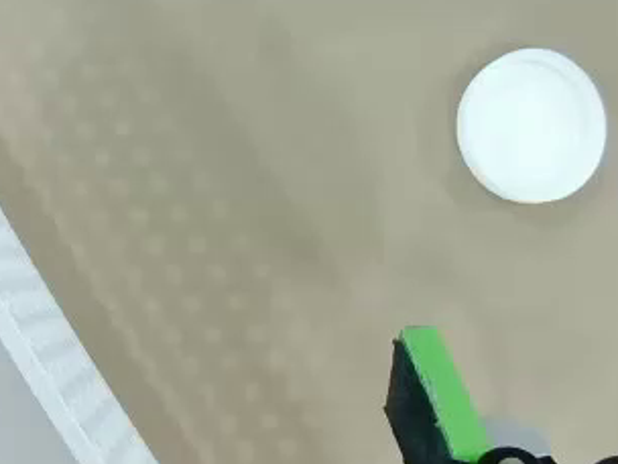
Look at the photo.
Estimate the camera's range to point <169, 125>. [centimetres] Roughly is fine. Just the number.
25
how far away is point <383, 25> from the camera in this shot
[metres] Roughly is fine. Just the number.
0.26
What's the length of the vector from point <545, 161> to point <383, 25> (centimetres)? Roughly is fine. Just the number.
8
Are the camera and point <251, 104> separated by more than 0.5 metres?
No
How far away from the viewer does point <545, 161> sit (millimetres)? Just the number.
252
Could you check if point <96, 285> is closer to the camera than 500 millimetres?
Yes
